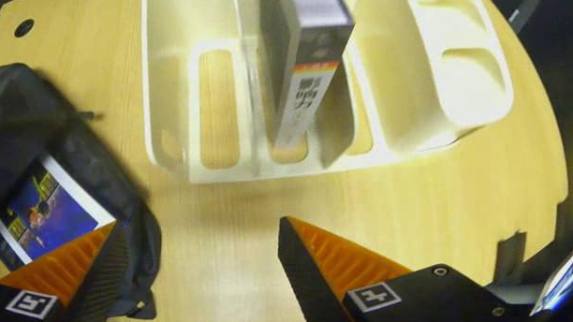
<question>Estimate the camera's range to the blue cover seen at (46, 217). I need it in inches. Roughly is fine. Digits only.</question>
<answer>11</answer>
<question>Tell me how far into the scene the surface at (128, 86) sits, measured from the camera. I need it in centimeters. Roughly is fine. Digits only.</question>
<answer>36</answer>
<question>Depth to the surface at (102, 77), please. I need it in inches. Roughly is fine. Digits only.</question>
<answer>14</answer>
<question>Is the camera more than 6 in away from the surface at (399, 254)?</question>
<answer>Yes</answer>
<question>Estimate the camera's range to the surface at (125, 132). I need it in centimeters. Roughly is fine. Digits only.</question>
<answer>35</answer>
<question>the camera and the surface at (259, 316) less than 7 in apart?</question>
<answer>No</answer>
